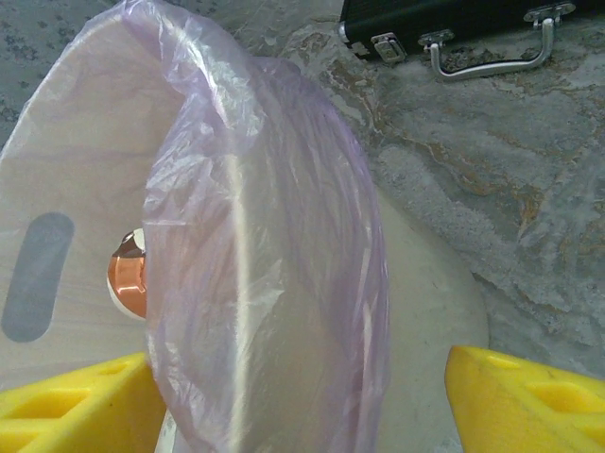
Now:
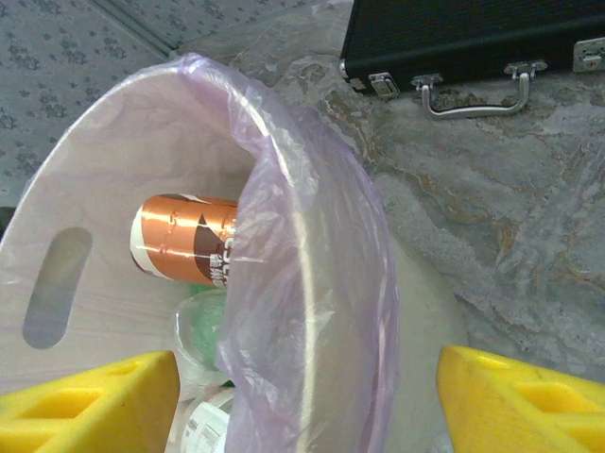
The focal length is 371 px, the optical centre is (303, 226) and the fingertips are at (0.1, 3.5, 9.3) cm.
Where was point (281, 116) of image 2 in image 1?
[223, 49]
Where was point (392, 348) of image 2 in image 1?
[381, 337]
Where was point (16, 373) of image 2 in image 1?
[1, 369]
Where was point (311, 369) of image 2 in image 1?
[248, 371]
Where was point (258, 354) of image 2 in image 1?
[186, 348]
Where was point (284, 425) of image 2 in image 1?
[209, 449]
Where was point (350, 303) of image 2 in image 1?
[310, 279]
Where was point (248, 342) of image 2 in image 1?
[175, 331]
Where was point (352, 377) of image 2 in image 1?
[317, 379]
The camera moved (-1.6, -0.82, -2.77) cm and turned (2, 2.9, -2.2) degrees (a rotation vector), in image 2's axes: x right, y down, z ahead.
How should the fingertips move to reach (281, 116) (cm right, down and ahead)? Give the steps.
In image 1: (223, 49)
Lens distortion: small
With the camera's turn undone = (223, 49) rotated by (-2, -2.9, 2.2) degrees = (211, 59)
Shift in x = 211 − 281 = -70 px
Pixels from centre = 211 − 303 = -92 px
Depth = (focal length × move right − pixels from centre × move ahead) ÷ shift = (371 × (-1.6) − (-92) × (-2.77)) ÷ (-70) = (-593.6 − 254.84) ÷ (-70) = -848.44 ÷ (-70) = 12.1 cm
Right of the camera = (x − centre x) × depth ÷ focal length = (281 − 303) × 12.1 ÷ 371 = -0.7 cm
Down from the camera = (y − centre y) × depth ÷ focal length = (116 − 226) × 12.1 ÷ 371 = -3.6 cm
Offset = (right, down, depth) − fingertips = (-0.7, -3.6, 12.1) − (0.1, 3.5, 9.3) = (-0.8, -7.1, 2.8) cm
Between the fingers? no
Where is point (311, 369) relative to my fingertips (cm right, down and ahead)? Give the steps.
In image 1: (248, 371)
Lens distortion: small
With the camera's turn undone = (248, 371) rotated by (-2, -2.9, 2.2) degrees = (222, 385)
Shift in x = 222 − 311 = -89 px
Pixels from centre = 222 − 303 = -81 px
Depth = (focal length × move right − pixels from centre × move ahead) ÷ shift = (371 × (-1.6) − (-81) × (-2.77)) ÷ (-89) = (-593.6 − 224.37) ÷ (-89) = -817.97 ÷ (-89) = 9.2 cm
Right of the camera = (x − centre x) × depth ÷ focal length = (311 − 303) × 9.2 ÷ 371 = 0.2 cm
Down from the camera = (y − centre y) × depth ÷ focal length = (369 − 226) × 9.2 ÷ 371 = 3.5 cm
Offset = (right, down, depth) − fingertips = (0.2, 3.5, 9.2) − (0.1, 3.5, 9.3) = (0.1, 0.0, -0.1) cm
Between the fingers? yes
